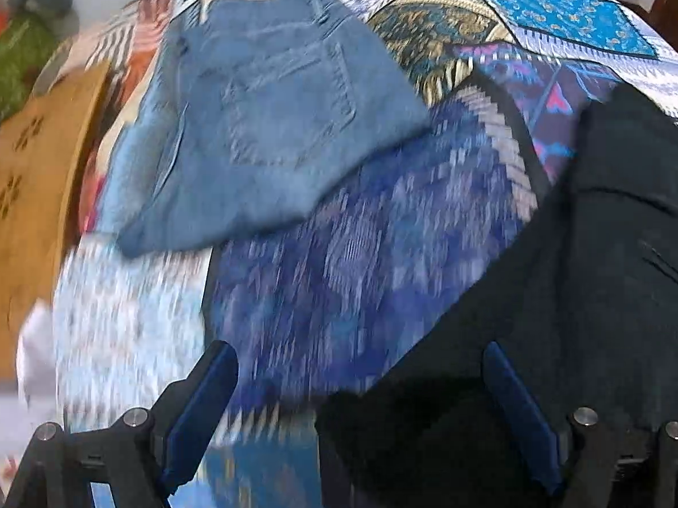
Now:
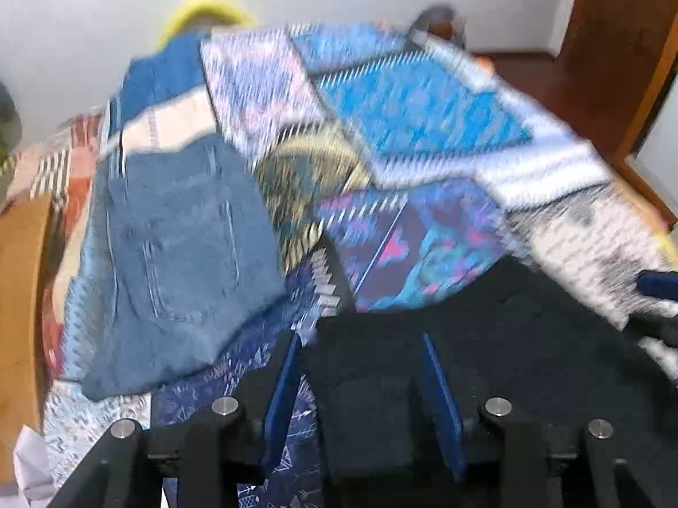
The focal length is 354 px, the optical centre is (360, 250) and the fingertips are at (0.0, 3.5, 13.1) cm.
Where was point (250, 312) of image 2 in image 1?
[377, 144]
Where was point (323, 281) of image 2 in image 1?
[489, 110]
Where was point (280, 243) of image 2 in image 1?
[411, 81]
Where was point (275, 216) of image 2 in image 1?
[402, 56]
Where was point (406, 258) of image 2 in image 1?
[571, 117]
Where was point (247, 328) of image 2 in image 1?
[373, 162]
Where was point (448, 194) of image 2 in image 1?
[595, 73]
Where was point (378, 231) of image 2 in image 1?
[540, 80]
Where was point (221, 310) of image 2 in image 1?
[326, 149]
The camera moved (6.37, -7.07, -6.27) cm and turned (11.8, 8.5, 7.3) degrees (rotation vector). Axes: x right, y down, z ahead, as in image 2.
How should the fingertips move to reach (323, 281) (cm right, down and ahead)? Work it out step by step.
Same point in image 1: (489, 110)
Lens distortion: too large to triangulate
Depth: about 26.6 cm
Right of the camera = (x - centre x) * depth / focal length = (323 - 360) * 26.6 / 354 = -2.8 cm
Down from the camera = (y - centre y) * depth / focal length = (281 - 250) * 26.6 / 354 = 2.3 cm
Offset = (right, down, depth) - fingertips = (-2.8, 2.3, 26.6) - (0.0, 3.5, 13.1) = (-2.8, -1.2, 13.5) cm
Between the fingers? no
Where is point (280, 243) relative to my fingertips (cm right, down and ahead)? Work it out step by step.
Same point in image 1: (411, 81)
Lens distortion: too large to triangulate
Depth: about 33.3 cm
Right of the camera: about -7.7 cm
Down from the camera: about -0.7 cm
Offset = (right, down, depth) - fingertips = (-7.7, -0.7, 33.3) - (0.0, 3.5, 13.1) = (-7.7, -4.2, 20.2) cm
Between the fingers? no
